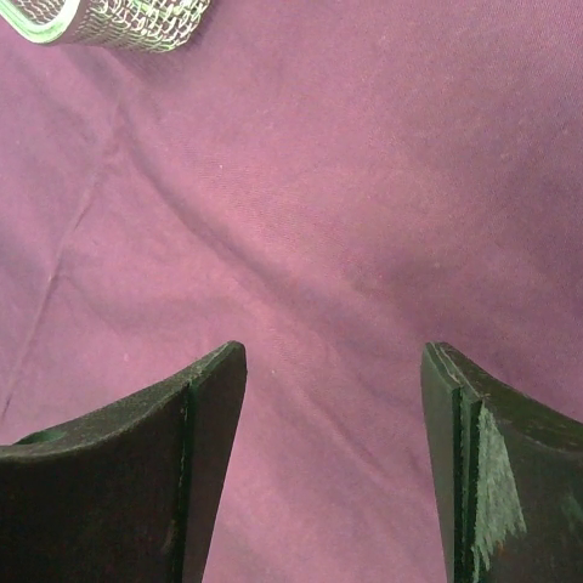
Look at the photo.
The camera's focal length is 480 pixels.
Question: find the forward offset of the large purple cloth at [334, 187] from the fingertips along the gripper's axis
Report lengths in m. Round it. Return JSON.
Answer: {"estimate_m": 0.09}

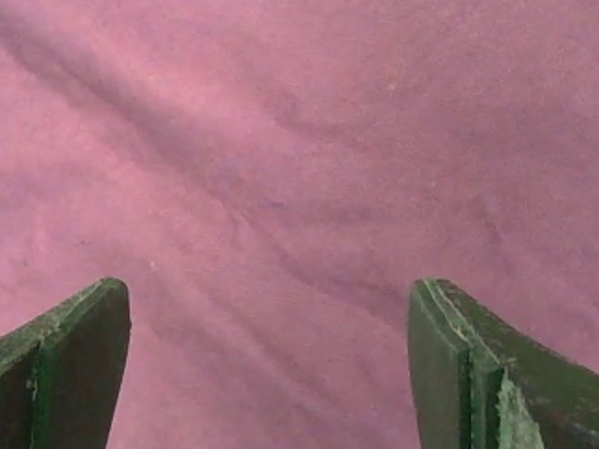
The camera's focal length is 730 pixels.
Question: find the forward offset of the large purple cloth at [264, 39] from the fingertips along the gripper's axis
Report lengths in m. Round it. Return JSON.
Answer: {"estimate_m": 0.11}

